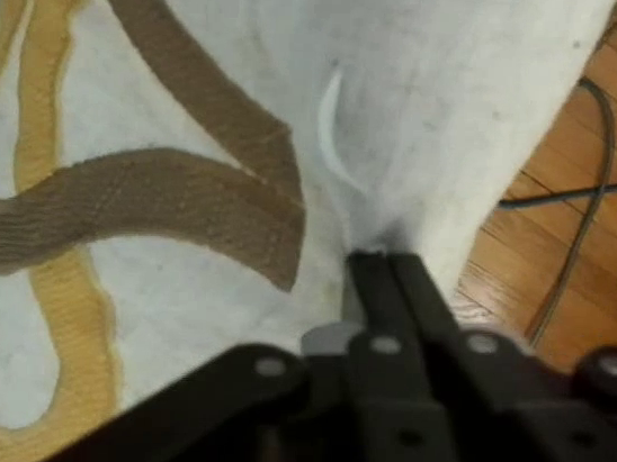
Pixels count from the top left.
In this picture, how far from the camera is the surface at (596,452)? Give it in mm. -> It's 98 mm away.
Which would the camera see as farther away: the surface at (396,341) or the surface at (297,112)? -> I'd go with the surface at (297,112).
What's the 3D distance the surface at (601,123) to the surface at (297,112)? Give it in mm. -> Estimated: 1164 mm.
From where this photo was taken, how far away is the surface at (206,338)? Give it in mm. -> I'd say 192 mm.
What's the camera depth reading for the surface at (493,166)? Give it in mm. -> I'd estimate 174 mm.
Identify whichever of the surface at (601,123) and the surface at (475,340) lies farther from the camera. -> The surface at (601,123) sits farther back.
